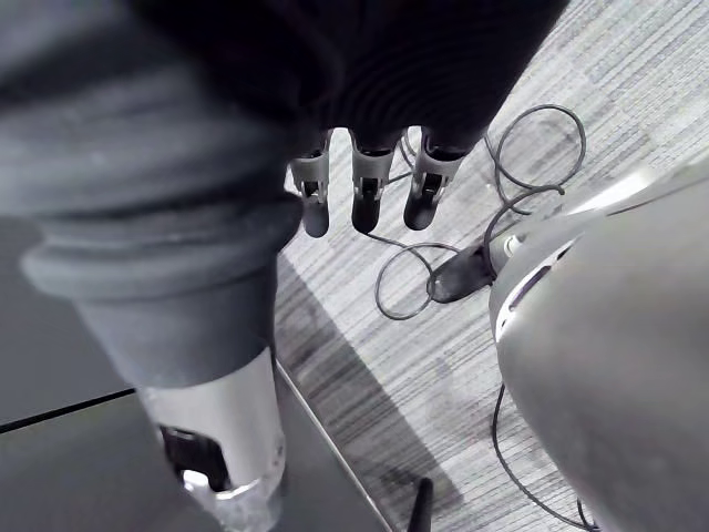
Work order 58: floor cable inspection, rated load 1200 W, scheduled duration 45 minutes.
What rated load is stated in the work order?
1200 W

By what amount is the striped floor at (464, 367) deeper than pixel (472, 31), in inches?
18.9 inches

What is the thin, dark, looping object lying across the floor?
A cable

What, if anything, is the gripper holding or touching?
The gripper does not appear to be holding anything.

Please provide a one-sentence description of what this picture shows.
A close view from a robot's wrist shows dark mechanical fingers above a streaked, light grey floor, with a looping dark cable and a smooth grey curved body on the right.

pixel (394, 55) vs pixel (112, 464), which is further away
Pixel (112, 464)

